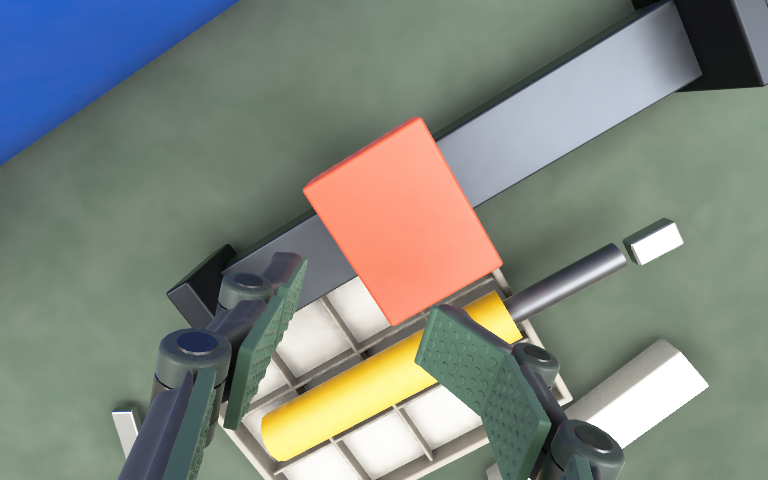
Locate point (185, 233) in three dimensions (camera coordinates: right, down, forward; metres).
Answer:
(-0.143, -0.005, 0.335)

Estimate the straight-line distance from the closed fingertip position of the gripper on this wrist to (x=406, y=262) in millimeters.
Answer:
81

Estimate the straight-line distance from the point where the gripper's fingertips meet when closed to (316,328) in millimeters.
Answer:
191

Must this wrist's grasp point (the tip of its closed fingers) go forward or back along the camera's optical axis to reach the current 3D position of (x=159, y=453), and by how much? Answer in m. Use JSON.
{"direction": "back", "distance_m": 0.092}

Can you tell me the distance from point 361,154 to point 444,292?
0.281 feet

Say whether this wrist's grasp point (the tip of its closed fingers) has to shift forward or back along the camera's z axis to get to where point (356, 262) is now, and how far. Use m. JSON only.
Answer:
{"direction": "forward", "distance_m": 0.076}

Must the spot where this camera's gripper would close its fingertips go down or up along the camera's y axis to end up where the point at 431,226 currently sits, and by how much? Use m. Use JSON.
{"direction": "up", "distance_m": 0.039}

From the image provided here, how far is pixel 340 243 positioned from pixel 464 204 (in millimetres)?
67

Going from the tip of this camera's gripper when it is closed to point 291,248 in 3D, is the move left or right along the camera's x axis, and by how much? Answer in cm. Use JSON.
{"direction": "left", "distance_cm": 5.7}

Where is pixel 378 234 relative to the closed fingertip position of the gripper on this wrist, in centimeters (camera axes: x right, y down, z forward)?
(-0.1, -3.5, 7.3)

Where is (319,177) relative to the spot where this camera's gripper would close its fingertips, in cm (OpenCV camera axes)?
(-3.1, -6.4, 6.9)

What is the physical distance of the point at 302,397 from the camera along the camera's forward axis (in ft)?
1.084

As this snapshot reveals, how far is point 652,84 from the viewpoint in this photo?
276mm

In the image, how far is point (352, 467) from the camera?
0.370 metres

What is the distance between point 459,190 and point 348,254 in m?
0.066

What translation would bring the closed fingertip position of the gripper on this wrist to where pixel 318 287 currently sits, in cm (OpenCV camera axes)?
(-4.1, 0.0, 13.6)

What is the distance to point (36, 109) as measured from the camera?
0.881ft

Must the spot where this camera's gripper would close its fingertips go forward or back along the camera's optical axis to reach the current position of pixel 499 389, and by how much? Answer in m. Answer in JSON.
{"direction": "back", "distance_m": 0.025}

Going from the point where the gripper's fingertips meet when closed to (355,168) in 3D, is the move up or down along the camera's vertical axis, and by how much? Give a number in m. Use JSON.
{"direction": "up", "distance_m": 0.067}

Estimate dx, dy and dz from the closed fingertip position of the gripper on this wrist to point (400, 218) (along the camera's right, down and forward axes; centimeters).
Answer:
(1.1, -4.3, 7.1)
